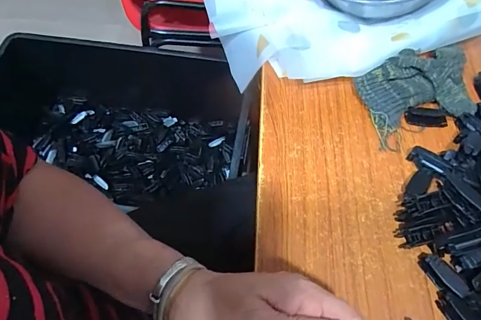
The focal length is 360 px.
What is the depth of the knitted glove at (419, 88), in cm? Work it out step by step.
Endpoints: (360, 100), (465, 56)
Real span ≈ 13.2 cm
Span in the image = √((465 − 360)² + (100 − 56)²) = 114 px
Depth = focal length × real span / span in the image = 360 × 13.2 / 114 = 41.7 cm
